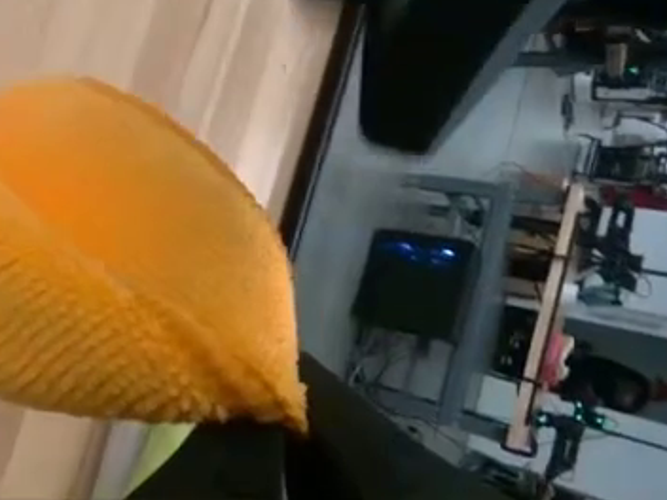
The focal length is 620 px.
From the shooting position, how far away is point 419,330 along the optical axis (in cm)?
310.0

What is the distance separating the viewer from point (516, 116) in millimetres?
3871

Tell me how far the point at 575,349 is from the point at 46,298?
3.629 m

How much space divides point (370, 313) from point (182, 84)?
279.8 centimetres

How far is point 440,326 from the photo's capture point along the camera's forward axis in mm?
3080

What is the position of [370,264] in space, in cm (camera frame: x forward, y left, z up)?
(325.1, -17.4, -7.6)

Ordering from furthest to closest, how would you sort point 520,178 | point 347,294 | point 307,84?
point 520,178
point 347,294
point 307,84

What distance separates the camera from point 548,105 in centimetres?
394.6

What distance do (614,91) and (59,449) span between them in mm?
4142

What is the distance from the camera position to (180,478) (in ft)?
0.203

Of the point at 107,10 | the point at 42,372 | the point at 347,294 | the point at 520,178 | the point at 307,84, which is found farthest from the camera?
the point at 520,178

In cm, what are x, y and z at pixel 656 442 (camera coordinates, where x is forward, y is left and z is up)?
(350.3, -166.9, -101.8)

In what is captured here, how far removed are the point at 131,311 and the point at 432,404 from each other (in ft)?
11.327

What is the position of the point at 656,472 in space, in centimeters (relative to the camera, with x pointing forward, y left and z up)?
(346.3, -165.5, -116.7)

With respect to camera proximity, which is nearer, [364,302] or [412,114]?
[412,114]

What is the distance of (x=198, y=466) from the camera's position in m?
0.065

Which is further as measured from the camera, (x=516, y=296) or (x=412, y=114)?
(x=516, y=296)

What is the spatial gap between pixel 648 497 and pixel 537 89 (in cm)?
232.4

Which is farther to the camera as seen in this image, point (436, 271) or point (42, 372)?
point (436, 271)

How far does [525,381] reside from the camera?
10.082 ft

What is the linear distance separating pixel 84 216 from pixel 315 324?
2801 millimetres

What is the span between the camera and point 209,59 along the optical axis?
470 millimetres

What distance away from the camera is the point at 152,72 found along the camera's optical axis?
0.416 metres
